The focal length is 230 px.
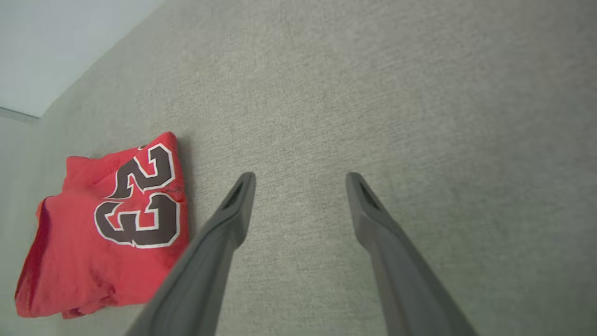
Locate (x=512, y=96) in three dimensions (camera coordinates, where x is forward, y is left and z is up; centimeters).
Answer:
(12.2, -11.9, 3.8)

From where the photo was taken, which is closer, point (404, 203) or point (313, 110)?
point (404, 203)

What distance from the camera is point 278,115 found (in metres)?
0.178

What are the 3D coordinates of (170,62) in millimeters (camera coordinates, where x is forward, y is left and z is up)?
(264, 149, 120)

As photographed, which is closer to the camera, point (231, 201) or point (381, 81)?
point (231, 201)

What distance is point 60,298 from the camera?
8.37 inches

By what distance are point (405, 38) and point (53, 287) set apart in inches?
15.38

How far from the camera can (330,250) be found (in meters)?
0.147

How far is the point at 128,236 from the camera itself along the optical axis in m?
0.174

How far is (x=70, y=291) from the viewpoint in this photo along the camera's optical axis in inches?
8.19

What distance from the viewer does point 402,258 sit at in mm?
66

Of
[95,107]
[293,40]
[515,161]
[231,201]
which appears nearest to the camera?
[231,201]

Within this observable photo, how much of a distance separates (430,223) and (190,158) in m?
0.195

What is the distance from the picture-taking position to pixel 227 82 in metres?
0.210

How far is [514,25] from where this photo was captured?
12.7cm

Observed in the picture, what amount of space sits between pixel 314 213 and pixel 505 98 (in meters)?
0.130

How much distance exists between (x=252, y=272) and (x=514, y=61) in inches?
8.44

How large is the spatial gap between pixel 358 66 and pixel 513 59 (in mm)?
89

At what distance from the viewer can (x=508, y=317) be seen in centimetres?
10.8

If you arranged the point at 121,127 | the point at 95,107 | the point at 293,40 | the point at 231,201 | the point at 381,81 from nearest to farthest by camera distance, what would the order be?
the point at 231,201 → the point at 381,81 → the point at 293,40 → the point at 121,127 → the point at 95,107

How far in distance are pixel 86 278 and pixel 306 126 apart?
9.59 inches

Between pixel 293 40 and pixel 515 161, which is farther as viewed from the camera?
pixel 293 40

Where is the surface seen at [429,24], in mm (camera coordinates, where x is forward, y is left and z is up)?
(147, -88, 93)
